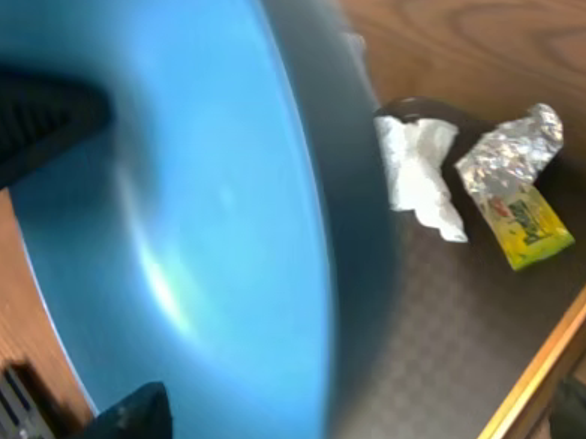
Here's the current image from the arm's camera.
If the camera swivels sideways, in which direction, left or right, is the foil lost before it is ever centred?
left
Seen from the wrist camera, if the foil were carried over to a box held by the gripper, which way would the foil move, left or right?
left
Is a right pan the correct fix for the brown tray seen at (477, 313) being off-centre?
yes
